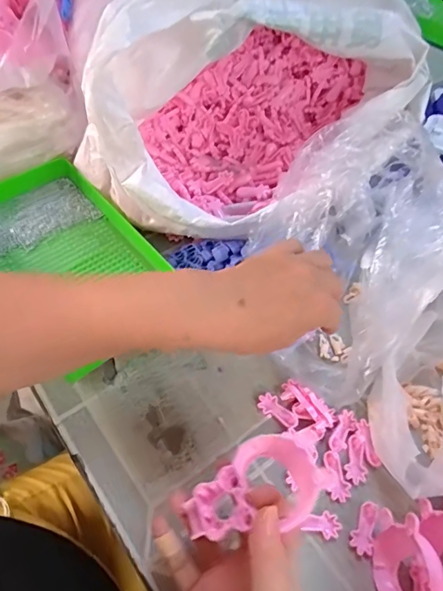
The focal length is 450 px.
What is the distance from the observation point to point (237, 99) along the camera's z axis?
23.77 inches

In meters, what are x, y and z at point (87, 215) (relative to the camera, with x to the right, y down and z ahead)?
(-0.155, -0.092, 0.511)

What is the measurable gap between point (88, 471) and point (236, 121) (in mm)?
462

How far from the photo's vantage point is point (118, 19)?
1.313 ft

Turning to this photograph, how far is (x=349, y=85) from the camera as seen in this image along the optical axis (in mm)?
597

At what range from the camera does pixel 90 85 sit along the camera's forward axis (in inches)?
15.51

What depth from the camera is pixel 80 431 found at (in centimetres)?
39.1

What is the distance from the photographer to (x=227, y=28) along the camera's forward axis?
0.43 meters

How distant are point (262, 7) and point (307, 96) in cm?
20.6

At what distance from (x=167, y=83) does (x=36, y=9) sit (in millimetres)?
161

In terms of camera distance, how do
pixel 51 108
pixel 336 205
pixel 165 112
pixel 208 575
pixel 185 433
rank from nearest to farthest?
pixel 208 575 → pixel 185 433 → pixel 336 205 → pixel 51 108 → pixel 165 112

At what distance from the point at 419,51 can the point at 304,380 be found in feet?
1.21

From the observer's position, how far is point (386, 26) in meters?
0.45

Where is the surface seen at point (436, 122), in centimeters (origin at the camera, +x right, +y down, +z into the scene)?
(26.9, -21.6, 56.4)

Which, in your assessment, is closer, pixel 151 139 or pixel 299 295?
pixel 299 295

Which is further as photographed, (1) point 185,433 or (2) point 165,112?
(2) point 165,112

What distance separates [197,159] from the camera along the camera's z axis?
0.56 m

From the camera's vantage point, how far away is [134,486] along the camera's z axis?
14.58 inches

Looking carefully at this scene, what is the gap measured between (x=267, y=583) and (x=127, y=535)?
0.14 meters

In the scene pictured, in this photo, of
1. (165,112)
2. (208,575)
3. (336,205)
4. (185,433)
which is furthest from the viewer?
(165,112)

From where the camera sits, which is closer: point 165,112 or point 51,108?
point 51,108

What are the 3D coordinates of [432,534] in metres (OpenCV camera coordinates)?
(0.167, 0.189, 0.361)

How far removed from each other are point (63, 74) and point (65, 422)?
436 millimetres
